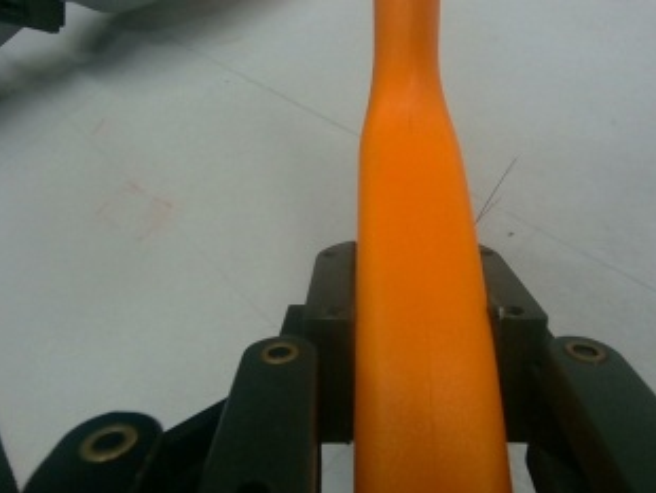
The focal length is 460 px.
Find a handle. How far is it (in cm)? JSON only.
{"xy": [413, 212], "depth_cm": 8.8}
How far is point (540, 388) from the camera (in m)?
0.073
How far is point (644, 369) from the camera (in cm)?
13.9
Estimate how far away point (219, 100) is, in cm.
27.3
